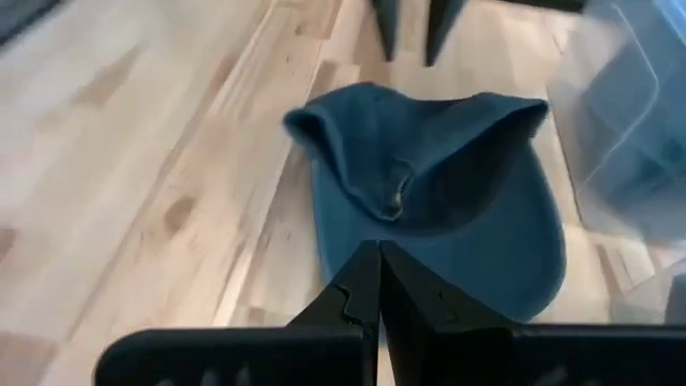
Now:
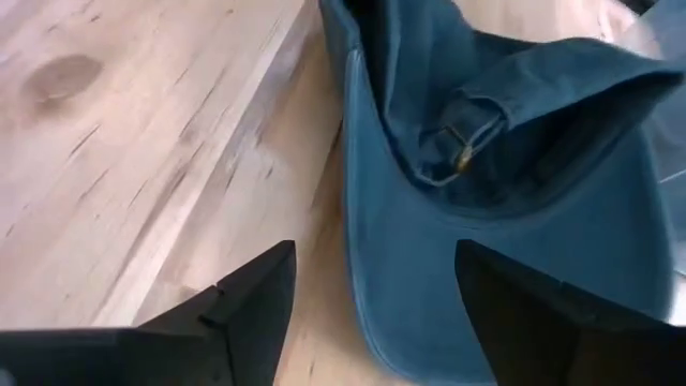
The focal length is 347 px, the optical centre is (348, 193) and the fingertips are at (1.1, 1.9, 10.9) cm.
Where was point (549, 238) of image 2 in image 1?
[478, 238]
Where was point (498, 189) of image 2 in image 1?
[446, 211]
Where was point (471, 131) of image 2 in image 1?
[398, 183]
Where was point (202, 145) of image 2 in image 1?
[249, 228]
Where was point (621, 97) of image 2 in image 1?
[509, 129]
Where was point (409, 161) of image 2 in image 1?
[370, 209]
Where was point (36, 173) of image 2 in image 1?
[174, 261]
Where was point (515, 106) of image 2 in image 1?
[417, 162]
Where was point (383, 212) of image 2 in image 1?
[351, 245]
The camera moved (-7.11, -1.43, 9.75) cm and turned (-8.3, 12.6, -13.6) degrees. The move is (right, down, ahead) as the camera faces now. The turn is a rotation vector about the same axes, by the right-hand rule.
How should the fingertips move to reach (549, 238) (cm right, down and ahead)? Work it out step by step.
Same point in image 1: (478, 238)
Lens distortion: small
With the camera's turn undone = (478, 238) rotated by (8.3, -12.6, 13.6) degrees = (389, 205)
Disparity in x = 389 − 549 = -160 px
Pixels from centre = 389 − 348 = 41 px
Depth = (focal length × move right − pixels from centre × move ahead) / disparity = (347 × (-7.11) − 41 × 9.75) / (-160) = (-2467.17 − 399.75) / (-160) = -2866.92 / (-160) = 17.9 cm
Right of the camera = (x − centre x) × depth / focal length = (549 − 348) × 17.9 / 347 = 10.4 cm
Down from the camera = (y − centre y) × depth / focal length = (238 − 193) × 17.9 / 347 = 2.3 cm
Offset = (right, down, depth) − fingertips = (10.4, 2.3, 17.9) − (1.1, 1.9, 10.9) = (9.3, 0.4, 7.0) cm
Between the fingers? no
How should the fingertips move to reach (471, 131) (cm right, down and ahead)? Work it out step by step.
Same point in image 1: (398, 183)
Lens distortion: small
With the camera's turn undone = (398, 183) rotated by (8.3, -12.6, 13.6) degrees = (329, 136)
Disparity in x = 329 − 471 = -142 px
Pixels from centre = 329 − 348 = -19 px
Depth = (focal length × move right − pixels from centre × move ahead) / disparity = (347 × (-7.11) − (-19) × 9.75) / (-142) = (-2467.17 − (-185.25)) / (-142) = -2281.92 / (-142) = 16.1 cm
Right of the camera = (x − centre x) × depth / focal length = (471 − 348) × 16.1 / 347 = 5.7 cm
Down from the camera = (y − centre y) × depth / focal length = (131 − 193) × 16.1 / 347 = -2.9 cm
Offset = (right, down, depth) − fingertips = (5.7, -2.9, 16.1) − (1.1, 1.9, 10.9) = (4.6, -4.8, 5.2) cm
Between the fingers? no
